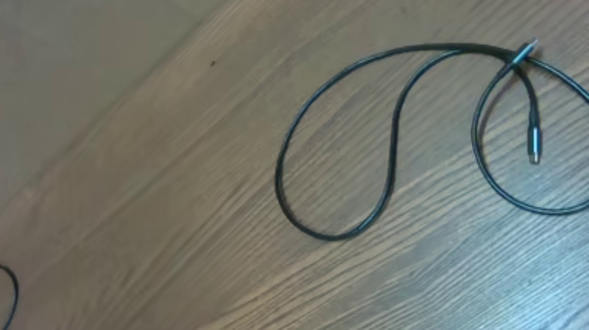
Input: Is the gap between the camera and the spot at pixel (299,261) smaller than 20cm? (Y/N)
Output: N.
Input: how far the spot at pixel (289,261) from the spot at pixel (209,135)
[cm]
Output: 20.4
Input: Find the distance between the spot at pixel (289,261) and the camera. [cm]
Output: 49.7
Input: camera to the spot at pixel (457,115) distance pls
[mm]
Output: 447
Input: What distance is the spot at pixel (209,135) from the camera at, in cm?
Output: 61.9
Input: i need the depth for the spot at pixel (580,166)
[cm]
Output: 37.4
